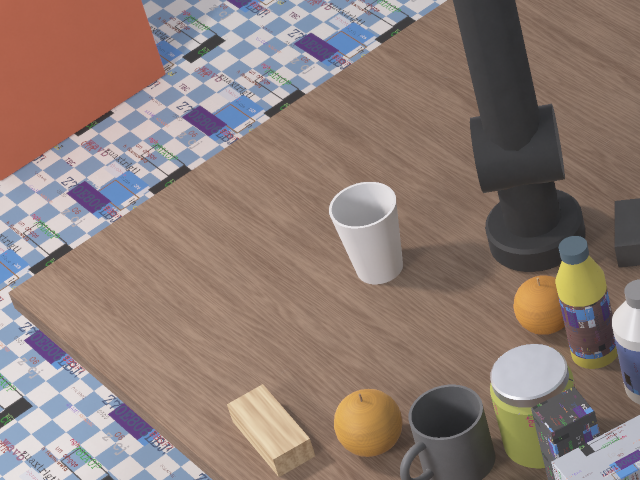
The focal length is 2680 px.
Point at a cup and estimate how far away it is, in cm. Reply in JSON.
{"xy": [369, 230], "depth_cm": 297.0}
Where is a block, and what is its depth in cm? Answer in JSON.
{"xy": [271, 430], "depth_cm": 286.5}
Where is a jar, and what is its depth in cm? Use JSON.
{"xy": [523, 390], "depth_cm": 271.5}
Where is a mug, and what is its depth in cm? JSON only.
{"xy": [449, 436], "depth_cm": 283.4}
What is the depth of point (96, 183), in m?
4.27
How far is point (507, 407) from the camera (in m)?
2.73
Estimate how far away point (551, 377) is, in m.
2.72
